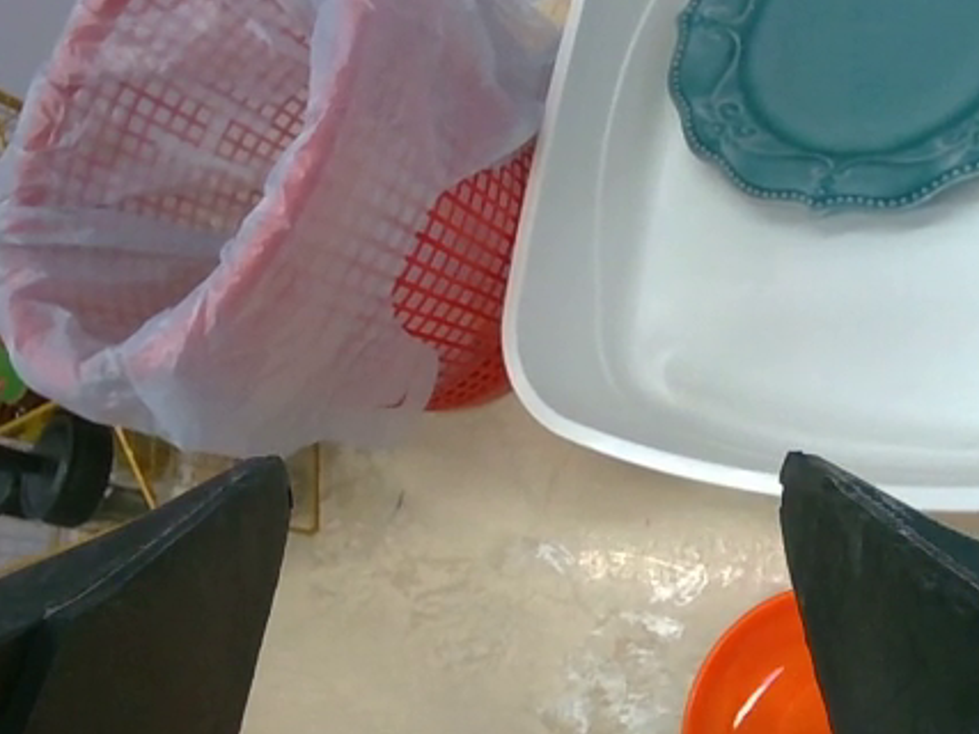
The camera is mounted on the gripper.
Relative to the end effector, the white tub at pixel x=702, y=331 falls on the right.
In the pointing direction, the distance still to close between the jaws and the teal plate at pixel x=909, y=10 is 31.7cm.
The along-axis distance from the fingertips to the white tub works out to 22.2cm.
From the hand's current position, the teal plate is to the right.
